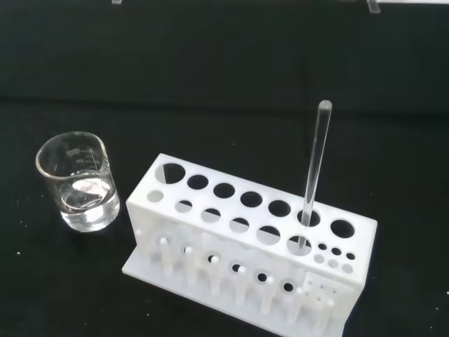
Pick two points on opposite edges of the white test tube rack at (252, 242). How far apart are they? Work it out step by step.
Real size ~ 22.7 cm
Edge pixels: (129, 215), (363, 289)
Apparent size = sqrt((363 - 129)**2 + (289 - 215)**2) = 245 px
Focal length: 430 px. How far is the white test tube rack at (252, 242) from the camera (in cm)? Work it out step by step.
Distance from the camera = focal length * real size / apparent size = 430 * 22.7 / 245 = 39.8 cm
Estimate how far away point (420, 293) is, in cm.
44.5
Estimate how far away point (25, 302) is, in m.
0.436
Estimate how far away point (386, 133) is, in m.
0.603
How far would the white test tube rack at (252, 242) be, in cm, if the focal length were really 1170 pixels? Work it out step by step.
Distance from the camera = focal length * real size / apparent size = 1170 * 22.7 / 245 = 108.4 cm
